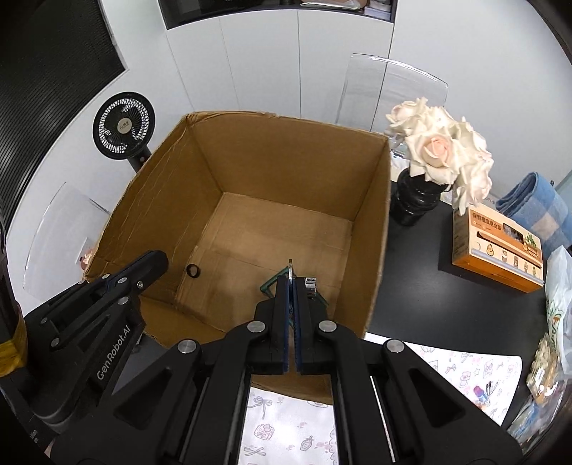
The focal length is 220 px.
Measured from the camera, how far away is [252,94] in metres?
1.154

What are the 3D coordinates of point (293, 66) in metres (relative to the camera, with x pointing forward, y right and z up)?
(0.912, 0.037, 0.817)

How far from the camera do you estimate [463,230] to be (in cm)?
34.7

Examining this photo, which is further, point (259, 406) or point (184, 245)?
point (184, 245)

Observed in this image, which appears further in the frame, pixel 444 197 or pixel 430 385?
pixel 444 197

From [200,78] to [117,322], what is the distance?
4.989 feet

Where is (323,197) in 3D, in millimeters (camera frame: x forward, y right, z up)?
(371, 63, 50)

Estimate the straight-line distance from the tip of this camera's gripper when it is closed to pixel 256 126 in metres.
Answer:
0.226

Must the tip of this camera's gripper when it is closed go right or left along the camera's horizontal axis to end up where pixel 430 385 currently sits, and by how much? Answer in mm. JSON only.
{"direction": "right", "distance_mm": 45}

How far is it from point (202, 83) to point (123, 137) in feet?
2.961

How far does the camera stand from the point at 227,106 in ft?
4.238

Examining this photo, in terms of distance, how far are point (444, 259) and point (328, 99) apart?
100.7cm

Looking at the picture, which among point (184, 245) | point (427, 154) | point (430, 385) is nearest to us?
point (430, 385)

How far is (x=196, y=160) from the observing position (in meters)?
0.344

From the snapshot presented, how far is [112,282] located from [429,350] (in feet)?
1.526

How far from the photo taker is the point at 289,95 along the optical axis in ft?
3.593

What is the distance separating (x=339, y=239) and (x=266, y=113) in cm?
25.0

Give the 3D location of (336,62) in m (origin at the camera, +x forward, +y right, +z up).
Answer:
(0.817, 0.240, 0.780)

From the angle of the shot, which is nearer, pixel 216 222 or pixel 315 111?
pixel 216 222

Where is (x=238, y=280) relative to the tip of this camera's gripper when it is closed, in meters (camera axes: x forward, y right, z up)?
(0.242, -0.085, -0.057)

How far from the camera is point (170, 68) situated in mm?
1032

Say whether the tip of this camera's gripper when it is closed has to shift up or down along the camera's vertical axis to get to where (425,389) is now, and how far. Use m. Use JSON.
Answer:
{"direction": "down", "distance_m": 0.017}

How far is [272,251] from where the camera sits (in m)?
0.392

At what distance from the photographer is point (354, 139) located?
0.788ft

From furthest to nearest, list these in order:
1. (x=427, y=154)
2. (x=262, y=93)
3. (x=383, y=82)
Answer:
(x=262, y=93)
(x=383, y=82)
(x=427, y=154)

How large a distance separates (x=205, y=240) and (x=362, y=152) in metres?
0.320

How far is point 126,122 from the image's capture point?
503 millimetres
